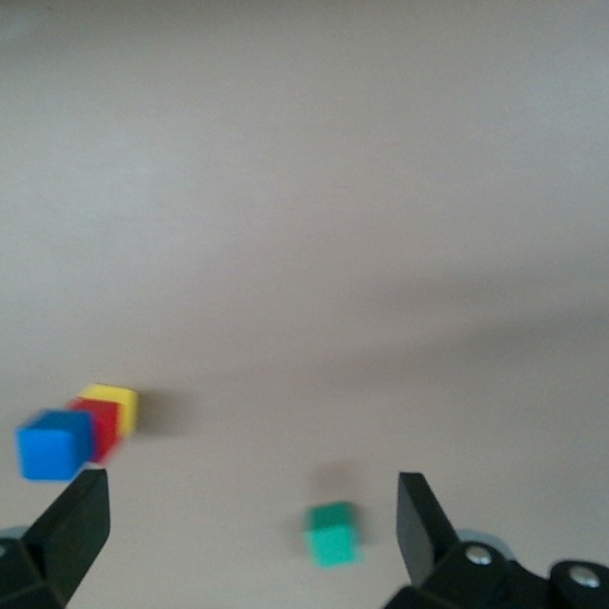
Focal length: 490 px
### Left/right offset of the blue cube @ column 55, row 443 with respect to the end effector?
19.6 centimeters left to line up with the blue cube @ column 55, row 443.

### Tell me whether the yellow block sits left of the fingers. True or false?
true

### Next target the green cube @ column 331, row 533: what gripper-frame move gets the fingertips there?
About 6.0 centimeters right, 23.8 centimeters down and 35.9 centimeters forward.

### how far forward must the claw go to be level with the blue cube @ column 55, row 443
The blue cube @ column 55, row 443: 26.3 centimeters.

